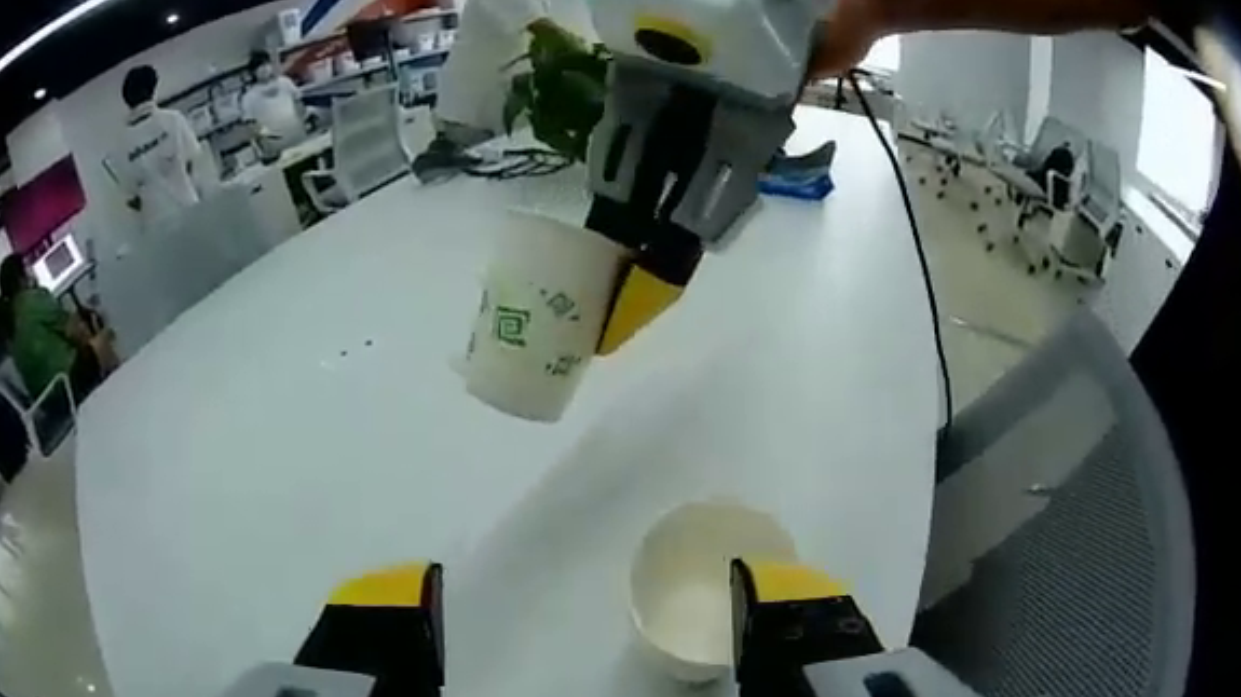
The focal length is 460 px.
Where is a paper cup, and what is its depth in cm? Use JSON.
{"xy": [553, 277], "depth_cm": 18.8}
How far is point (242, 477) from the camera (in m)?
0.361
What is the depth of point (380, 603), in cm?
8.1
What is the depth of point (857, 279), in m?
0.515
